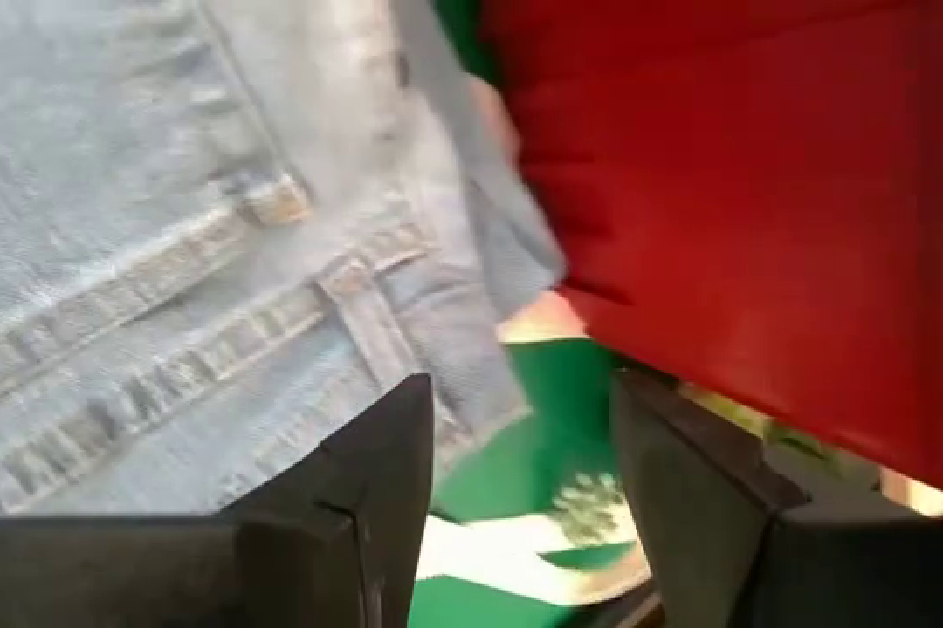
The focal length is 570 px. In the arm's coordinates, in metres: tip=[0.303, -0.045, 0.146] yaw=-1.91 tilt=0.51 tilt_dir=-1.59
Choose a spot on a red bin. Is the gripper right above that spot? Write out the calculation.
Red bin: at (774, 159)
Spot straight below the gripper: (337, 301)
Offset right in the picture ≈ 0.092 m
Offset up in the picture ≈ 0.052 m
Picture right, in the arm's axes = (cos(yaw), sin(yaw)) = (cos(-1.91), sin(-1.91)) = (-0.333, -0.943)
Picture up, in the arm's axes = (-sin(yaw), cos(yaw)) = (0.943, -0.333)
Move = offset right · picture right + offset up · picture up = 0.092 · (-0.333, -0.943) + 0.052 · (0.943, -0.333) = (0.018, -0.104) m
New position = tip + move = (0.303, -0.045) + (0.018, -0.104) = (0.321, -0.149) m
Length of the move = √(0.018² + (-0.104)²) = 0.106 m
Lined up (within 0.02 m)? 0.106 ≥ 0.02, so no
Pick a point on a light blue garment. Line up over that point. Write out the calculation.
Light blue garment: at (208, 208)
Spot straight below the gripper: (337, 301)
Offset right in the picture ≈ -0.044 m
Offset up in the picture ≈ 0.038 m
Picture right, in the arm's axes = (cos(yaw), sin(yaw)) = (cos(-1.91), sin(-1.91)) = (-0.333, -0.943)
Picture up, in the arm's axes = (-sin(yaw), cos(yaw)) = (0.943, -0.333)
Move = offset right · picture right + offset up · picture up = -0.044 · (-0.333, -0.943) + 0.038 · (0.943, -0.333) = (0.050, 0.029) m
New position = tip + move = (0.303, -0.045) + (0.050, 0.029) = (0.353, -0.016) m
Length of the move = √(0.050² + 0.029²) = 0.058 m
Lined up before the move (within 0.02 m)? 0.058 ≥ 0.02, so no
